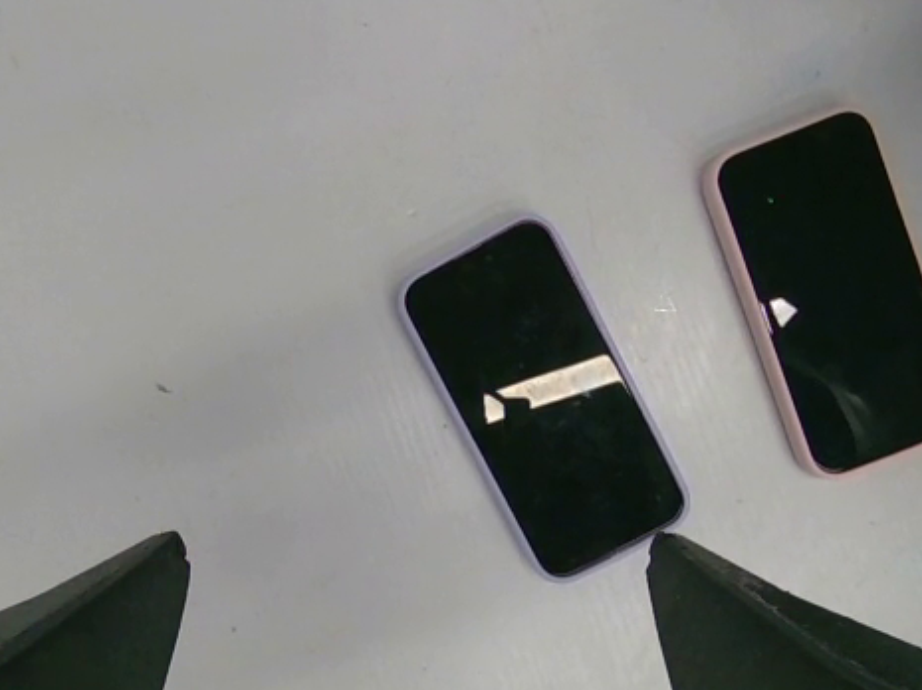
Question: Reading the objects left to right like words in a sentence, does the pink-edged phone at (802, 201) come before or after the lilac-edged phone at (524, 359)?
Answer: after

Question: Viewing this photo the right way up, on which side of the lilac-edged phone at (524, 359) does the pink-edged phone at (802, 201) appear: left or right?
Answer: right

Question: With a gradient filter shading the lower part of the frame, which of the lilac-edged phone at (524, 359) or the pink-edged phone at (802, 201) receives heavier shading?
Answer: the lilac-edged phone

